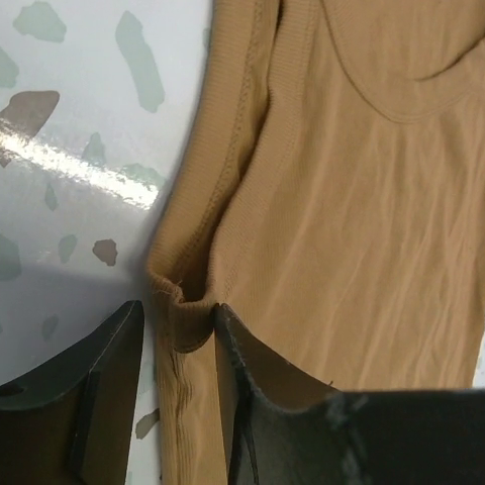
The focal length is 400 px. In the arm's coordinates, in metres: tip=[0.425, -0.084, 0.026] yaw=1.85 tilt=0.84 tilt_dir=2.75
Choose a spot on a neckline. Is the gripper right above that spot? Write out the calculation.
Neckline: pixel (405, 100)
Spot straight below the gripper: (177, 310)
Gap right in the image ≈ 0.168 m
Gap up in the image ≈ 0.091 m
Image right, in the arm's axes = (cos(yaw), sin(yaw)) = (cos(1.85), sin(1.85)) = (-0.276, 0.961)
Image up, in the arm's axes = (-sin(yaw), cos(yaw)) = (-0.961, -0.276)
Move = gap right * image right + gap up * image up = 0.168 * (-0.276, 0.961) + 0.091 * (-0.961, -0.276) = (-0.134, 0.136) m
Goal = tip + move = (0.425, -0.084) + (-0.134, 0.136) = (0.291, 0.052) m
Length of the move = sqrt((-0.134)^2 + 0.136^2) = 0.191 m
Lined up (within 0.02 m)? 0.191 >= 0.02, so no
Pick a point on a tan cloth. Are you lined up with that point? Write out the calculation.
Tan cloth: pixel (342, 206)
Spot straight below the gripper: (177, 310)
Gap right in the image ≈ 0.116 m
Gap up in the image ≈ 0.031 m
Image right, in the arm's axes = (cos(yaw), sin(yaw)) = (cos(1.85), sin(1.85)) = (-0.276, 0.961)
Image up, in the arm's axes = (-sin(yaw), cos(yaw)) = (-0.961, -0.276)
Move = gap right * image right + gap up * image up = 0.116 * (-0.276, 0.961) + 0.031 * (-0.961, -0.276) = (-0.062, 0.103) m
Goal = tip + move = (0.425, -0.084) + (-0.062, 0.103) = (0.363, 0.019) m
Length of the move = sqrt((-0.062)^2 + 0.103^2) = 0.120 m
Lined up (within 0.02 m)? 0.120 >= 0.02, so no
